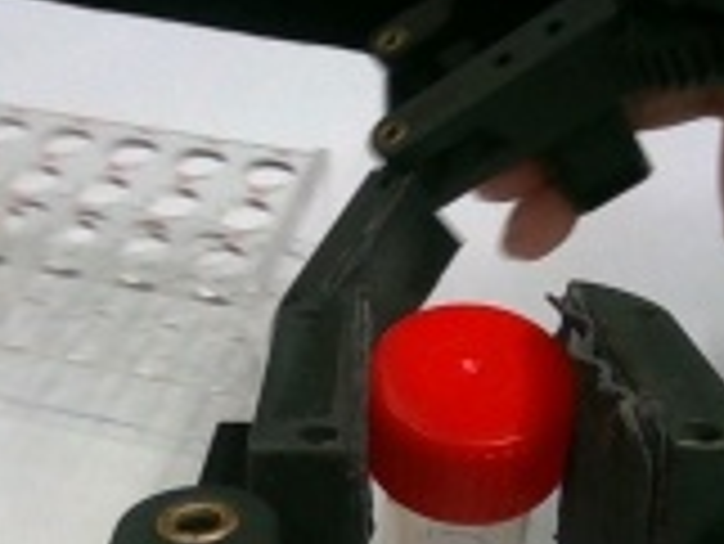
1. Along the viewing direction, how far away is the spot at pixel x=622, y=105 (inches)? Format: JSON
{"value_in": 7.1}
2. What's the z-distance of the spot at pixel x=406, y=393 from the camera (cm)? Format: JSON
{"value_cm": 8.5}
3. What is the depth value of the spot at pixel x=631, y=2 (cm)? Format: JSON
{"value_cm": 17.2}
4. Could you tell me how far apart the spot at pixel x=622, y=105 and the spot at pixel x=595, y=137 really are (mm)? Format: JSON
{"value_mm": 7}
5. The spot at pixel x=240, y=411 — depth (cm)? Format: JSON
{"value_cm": 32.8}
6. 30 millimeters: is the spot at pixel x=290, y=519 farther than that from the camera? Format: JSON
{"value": true}
